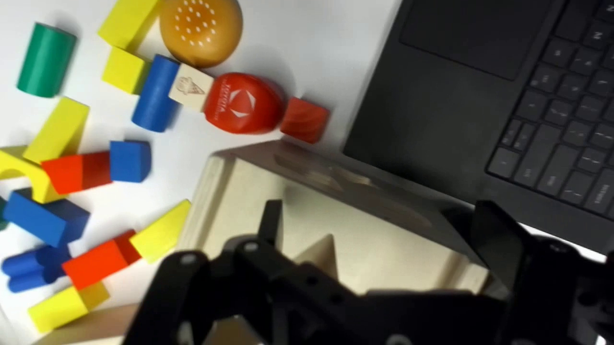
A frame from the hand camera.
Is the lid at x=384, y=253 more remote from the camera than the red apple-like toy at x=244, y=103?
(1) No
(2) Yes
(1) No
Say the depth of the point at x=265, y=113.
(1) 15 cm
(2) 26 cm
(2) 26 cm
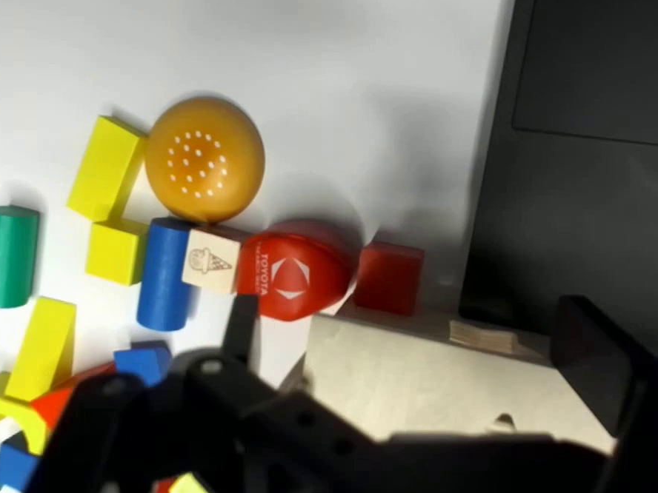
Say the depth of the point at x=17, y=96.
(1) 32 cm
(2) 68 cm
(1) 32 cm
